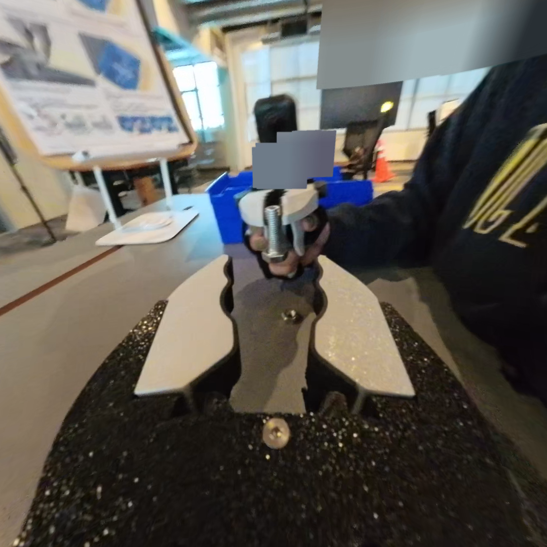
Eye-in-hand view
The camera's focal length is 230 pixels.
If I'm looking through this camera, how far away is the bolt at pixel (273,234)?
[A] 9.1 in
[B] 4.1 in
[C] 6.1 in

C

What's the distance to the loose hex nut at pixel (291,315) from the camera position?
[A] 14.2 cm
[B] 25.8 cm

B

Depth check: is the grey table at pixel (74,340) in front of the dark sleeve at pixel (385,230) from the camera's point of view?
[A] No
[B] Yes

B

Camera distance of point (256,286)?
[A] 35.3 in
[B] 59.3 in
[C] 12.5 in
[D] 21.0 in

C

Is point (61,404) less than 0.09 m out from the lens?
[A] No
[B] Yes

A

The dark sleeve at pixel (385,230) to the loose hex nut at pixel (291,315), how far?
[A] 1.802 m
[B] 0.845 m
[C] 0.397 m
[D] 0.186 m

D

